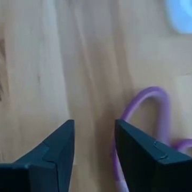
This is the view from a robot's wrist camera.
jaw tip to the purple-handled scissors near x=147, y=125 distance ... 2 inches.
